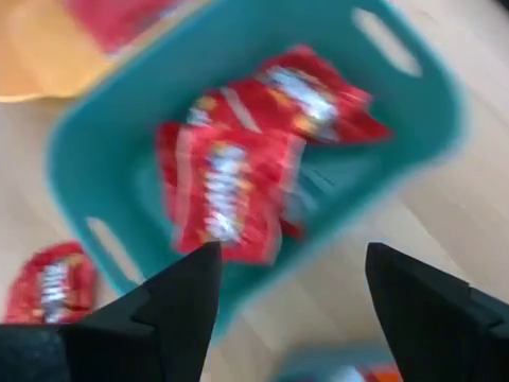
Query: Would the teal bin seen at <103, 168> appear on the left or right if this photo were shown mirrored?
Result: right
Query: Which image direction, left or right, takes a centred tool toward the teal bin seen at <103, 168>?
Result: left
Query: Which half, top or bottom, does the red candy packet seen at <53, 290> occupy after the frame is given a three-quarter turn clockwise?
Result: bottom
